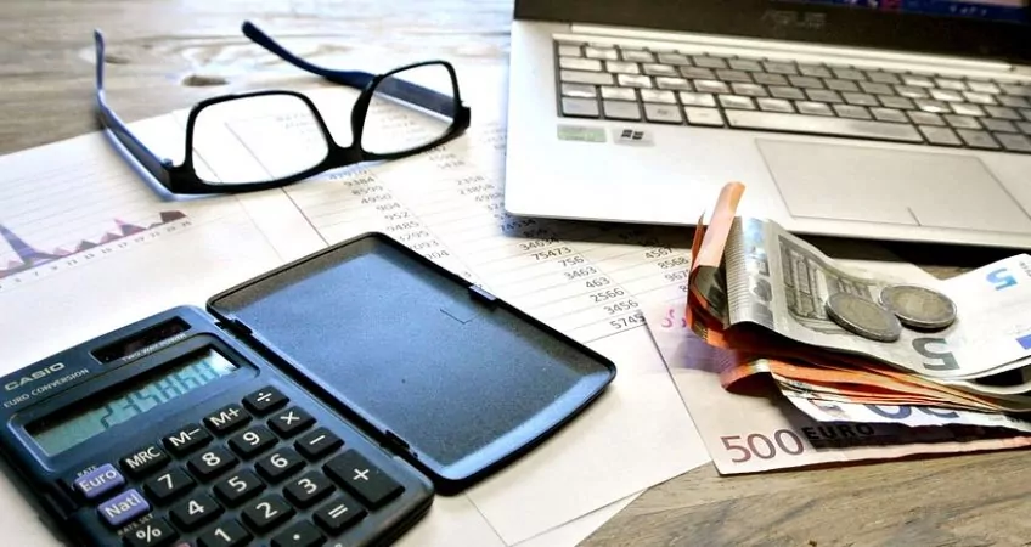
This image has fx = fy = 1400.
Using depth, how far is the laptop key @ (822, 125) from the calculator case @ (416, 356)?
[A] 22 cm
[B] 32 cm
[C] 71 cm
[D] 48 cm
A

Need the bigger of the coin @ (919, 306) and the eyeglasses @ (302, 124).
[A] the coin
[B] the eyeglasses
B

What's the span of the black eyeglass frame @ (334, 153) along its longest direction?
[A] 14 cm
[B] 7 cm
A

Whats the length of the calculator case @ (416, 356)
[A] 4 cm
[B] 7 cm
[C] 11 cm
C

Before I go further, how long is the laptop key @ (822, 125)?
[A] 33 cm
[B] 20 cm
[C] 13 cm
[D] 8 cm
D

